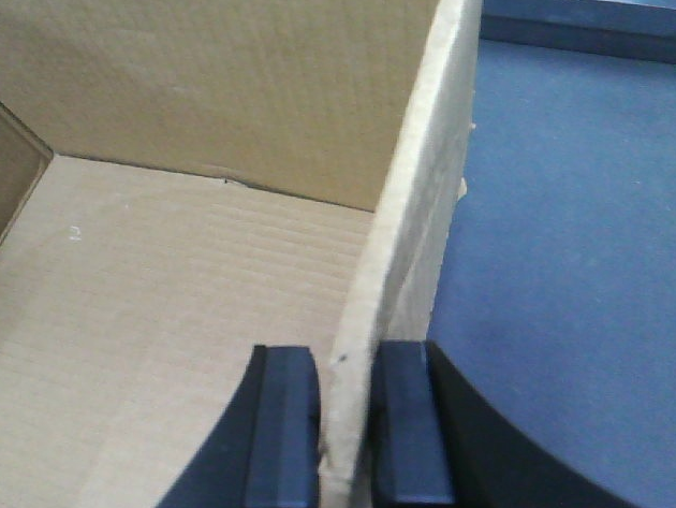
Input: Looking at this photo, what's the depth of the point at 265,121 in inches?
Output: 11.1 inches
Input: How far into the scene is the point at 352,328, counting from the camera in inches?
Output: 3.6 inches
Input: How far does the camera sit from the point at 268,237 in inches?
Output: 12.8 inches
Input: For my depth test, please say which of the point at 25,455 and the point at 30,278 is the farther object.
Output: the point at 30,278
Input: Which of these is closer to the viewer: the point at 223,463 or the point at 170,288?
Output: the point at 223,463
